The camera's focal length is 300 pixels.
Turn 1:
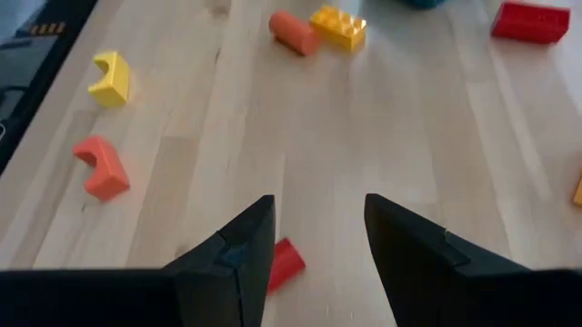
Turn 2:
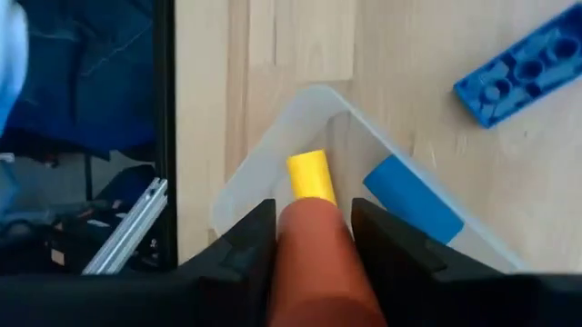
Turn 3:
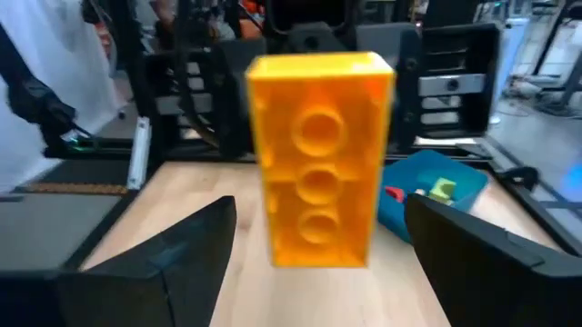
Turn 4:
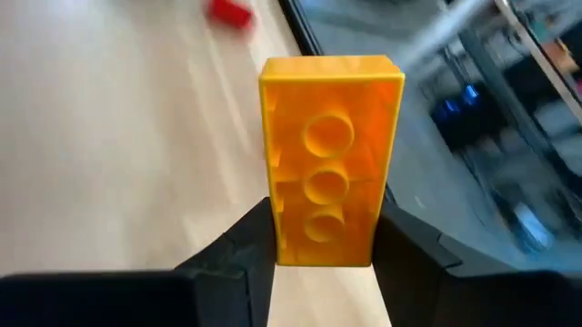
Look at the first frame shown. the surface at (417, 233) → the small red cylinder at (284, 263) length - 16.7 cm
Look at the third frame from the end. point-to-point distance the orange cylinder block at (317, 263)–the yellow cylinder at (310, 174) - 13.6 cm
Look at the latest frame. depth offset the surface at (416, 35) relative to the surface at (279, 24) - 297.2 cm
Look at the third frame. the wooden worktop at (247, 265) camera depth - 42.6 cm
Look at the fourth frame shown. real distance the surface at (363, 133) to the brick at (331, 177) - 1.5 cm
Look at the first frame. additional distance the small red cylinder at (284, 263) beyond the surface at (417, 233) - 15.2 cm
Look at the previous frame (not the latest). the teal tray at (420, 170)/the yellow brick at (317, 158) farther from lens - The teal tray
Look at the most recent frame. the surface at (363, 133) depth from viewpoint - 7.3 cm
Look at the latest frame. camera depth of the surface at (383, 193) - 8.2 cm
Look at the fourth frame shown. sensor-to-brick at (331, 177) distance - 7.9 cm
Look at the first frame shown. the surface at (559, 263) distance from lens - 22.6 cm
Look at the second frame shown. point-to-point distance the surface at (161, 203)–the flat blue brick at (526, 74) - 31.1 cm
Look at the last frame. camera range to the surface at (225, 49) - 37.8 cm
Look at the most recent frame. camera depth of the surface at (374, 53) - 264.7 cm
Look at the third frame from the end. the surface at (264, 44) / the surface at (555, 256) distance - 24.9 cm
